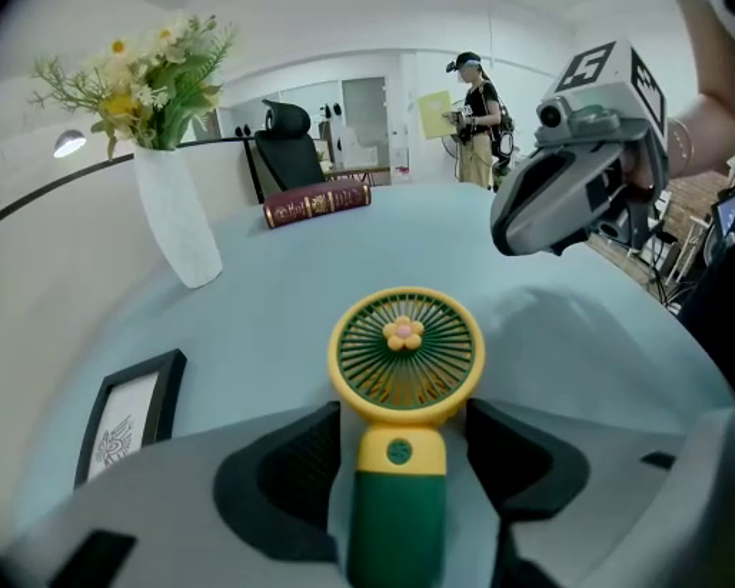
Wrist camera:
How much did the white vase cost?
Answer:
Can't tell from the photo.
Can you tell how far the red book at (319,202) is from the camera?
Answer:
Around 42.4 cm.
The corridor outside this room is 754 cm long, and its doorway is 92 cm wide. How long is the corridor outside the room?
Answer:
The corridor is 754 cm long.
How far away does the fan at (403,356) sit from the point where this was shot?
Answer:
I'd say 9.4 cm.
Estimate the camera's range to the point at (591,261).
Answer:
Roughly 19.5 cm from the viewpoint.
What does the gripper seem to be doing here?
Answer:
Grasping a small handheld fan.
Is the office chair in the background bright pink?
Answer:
No, it's black.
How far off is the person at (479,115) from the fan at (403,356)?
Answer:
Straight line: 183.6 cm.
